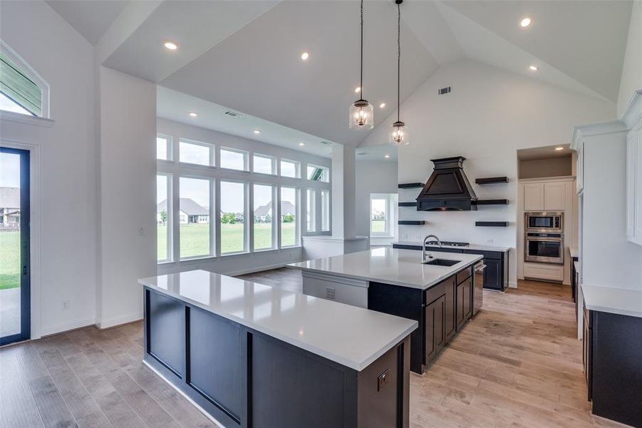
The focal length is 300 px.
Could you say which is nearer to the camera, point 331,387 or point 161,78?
point 331,387

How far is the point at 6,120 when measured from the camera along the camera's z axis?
129 inches

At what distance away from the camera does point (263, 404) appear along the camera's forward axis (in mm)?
1694

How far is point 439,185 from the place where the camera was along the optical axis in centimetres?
641

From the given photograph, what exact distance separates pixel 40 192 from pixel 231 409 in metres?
3.47

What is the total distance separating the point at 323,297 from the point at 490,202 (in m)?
4.63

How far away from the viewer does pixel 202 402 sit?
2.15 meters

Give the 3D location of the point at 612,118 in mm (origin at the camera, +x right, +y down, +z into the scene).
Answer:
(4874, -1603, 5000)

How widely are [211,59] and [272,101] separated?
140 centimetres

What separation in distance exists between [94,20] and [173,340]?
12.4 ft

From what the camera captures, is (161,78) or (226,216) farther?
(226,216)

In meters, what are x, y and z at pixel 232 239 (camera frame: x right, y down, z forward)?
(-2.15, 0.62, 7.28)

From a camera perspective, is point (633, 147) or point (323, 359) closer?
point (323, 359)

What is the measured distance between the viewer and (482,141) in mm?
6305

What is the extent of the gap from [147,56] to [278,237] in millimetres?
5435

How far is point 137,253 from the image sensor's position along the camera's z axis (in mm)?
4074

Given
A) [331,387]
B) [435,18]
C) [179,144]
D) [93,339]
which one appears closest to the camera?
[331,387]

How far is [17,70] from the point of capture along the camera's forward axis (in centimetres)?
349

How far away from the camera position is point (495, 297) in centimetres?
531

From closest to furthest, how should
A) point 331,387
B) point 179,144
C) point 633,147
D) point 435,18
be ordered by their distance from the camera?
1. point 331,387
2. point 633,147
3. point 435,18
4. point 179,144

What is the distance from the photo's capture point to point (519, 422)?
209cm

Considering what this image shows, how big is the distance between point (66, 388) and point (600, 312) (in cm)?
418

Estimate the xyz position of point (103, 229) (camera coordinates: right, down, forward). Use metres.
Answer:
(-2.74, 0.19, 3.77)
